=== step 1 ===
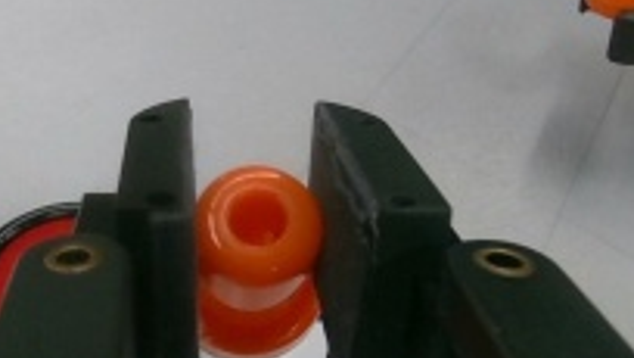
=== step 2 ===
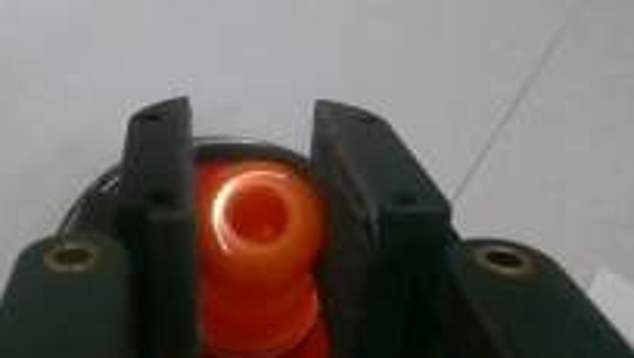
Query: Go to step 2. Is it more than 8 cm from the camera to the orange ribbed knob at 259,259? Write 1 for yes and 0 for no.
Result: 1
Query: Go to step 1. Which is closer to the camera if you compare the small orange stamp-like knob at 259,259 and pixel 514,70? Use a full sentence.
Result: Of the two, the small orange stamp-like knob at 259,259 and pixel 514,70, the one nearest the camera is the small orange stamp-like knob at 259,259.
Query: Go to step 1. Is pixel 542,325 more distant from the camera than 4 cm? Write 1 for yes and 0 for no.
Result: 1
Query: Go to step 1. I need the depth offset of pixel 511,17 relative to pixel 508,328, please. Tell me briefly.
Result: Depth-wise, pixel 511,17 exceeds pixel 508,328 by 32.2 cm.
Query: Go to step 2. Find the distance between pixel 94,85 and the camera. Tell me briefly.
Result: The camera sees pixel 94,85 at a depth of 15.1 cm.
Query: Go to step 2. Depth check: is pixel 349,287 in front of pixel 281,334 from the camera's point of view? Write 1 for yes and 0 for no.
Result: 1
